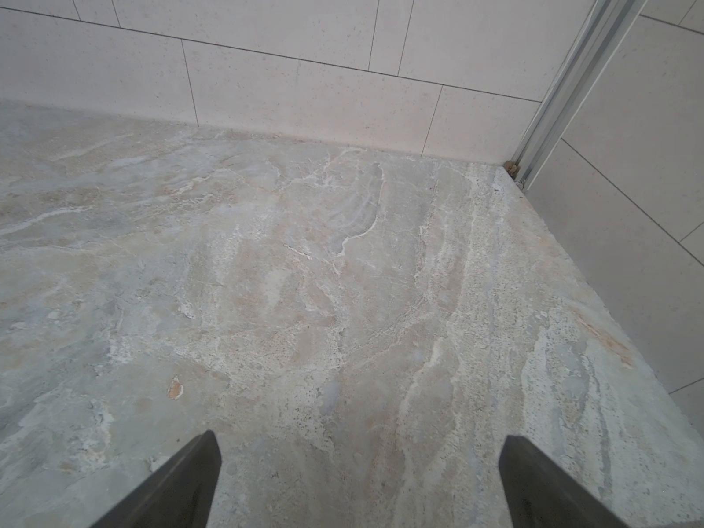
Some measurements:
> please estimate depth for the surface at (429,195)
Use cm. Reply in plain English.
The range from the camera to the surface at (429,195) is 34.9 cm.
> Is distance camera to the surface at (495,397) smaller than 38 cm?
yes
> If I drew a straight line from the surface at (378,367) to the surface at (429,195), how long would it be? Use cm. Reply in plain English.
The real-world distance between the surface at (378,367) and the surface at (429,195) is approximately 22.2 cm.
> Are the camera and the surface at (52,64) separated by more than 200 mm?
yes
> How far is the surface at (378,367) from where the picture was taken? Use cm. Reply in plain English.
From the lens, the surface at (378,367) is about 19.3 cm away.
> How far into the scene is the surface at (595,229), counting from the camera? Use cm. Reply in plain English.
From the viewpoint of this photo, the surface at (595,229) is 31.5 cm away.
